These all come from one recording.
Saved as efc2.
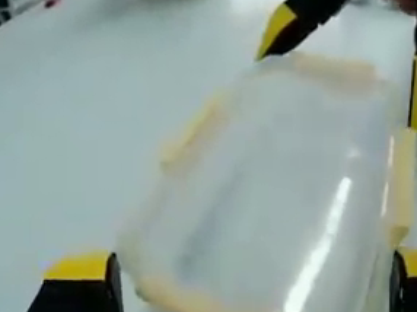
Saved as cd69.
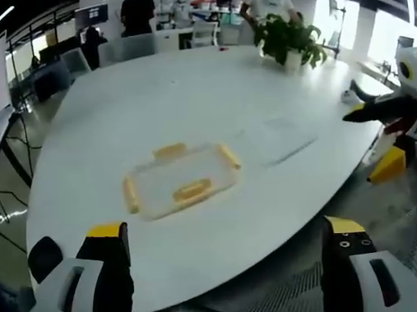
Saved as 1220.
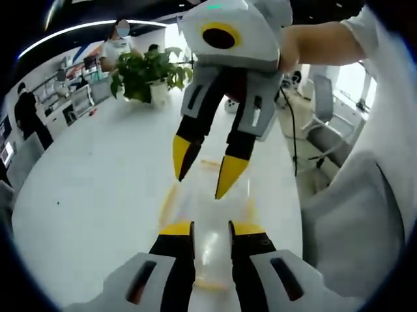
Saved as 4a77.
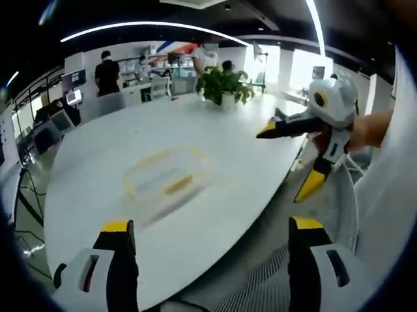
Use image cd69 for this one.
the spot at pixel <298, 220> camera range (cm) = 23.1
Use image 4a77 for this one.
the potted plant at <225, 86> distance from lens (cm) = 74.7
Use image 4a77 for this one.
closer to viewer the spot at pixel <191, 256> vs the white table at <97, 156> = spot at pixel <191, 256>
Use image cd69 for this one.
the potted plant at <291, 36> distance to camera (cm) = 58.3
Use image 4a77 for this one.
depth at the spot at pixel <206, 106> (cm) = 91.1
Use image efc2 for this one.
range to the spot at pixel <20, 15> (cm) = 79.1
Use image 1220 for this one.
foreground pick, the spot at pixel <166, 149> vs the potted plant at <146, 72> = spot at pixel <166, 149>
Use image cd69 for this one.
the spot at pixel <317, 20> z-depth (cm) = 335.1
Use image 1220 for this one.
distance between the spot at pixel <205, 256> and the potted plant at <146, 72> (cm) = 58.8
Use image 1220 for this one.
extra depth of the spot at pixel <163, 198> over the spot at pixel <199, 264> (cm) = 8.5
